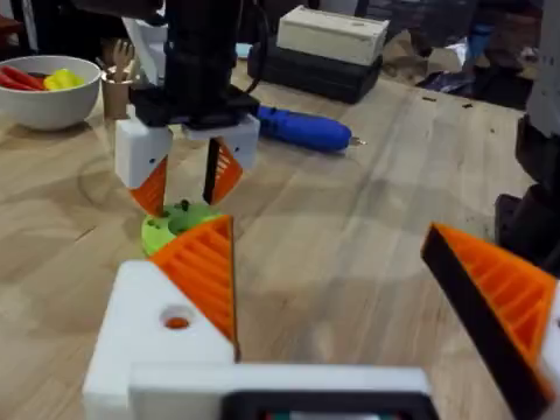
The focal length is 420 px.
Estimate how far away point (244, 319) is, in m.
0.36
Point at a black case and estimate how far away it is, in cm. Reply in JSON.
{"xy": [341, 81], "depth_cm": 76.5}
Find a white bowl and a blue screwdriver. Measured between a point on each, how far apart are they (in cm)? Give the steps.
White bowl: pixel (50, 110), depth ≈ 55.5 cm
Blue screwdriver: pixel (312, 132), depth ≈ 59.8 cm
Difference in the image plane ≈ 35.0 cm
Depth difference = 59.8 - 55.5 = 4.3 cm
Distance = √(difference in the image plane² + depth difference²) = √(35.0² + 4.3²) = 35.3 cm
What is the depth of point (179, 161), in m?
0.56
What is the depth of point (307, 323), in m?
0.36
